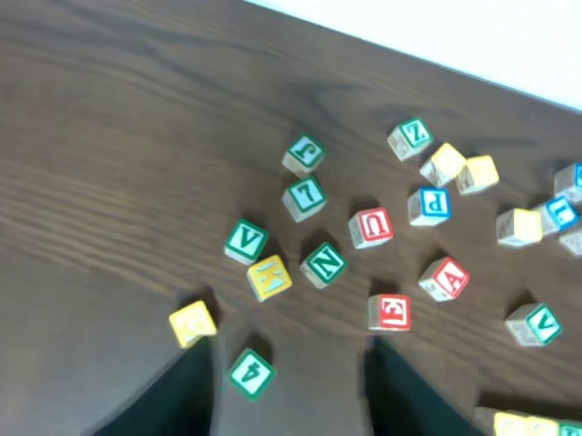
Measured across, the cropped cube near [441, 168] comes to 0.040 m.
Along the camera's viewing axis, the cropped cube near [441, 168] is 0.406 m out.
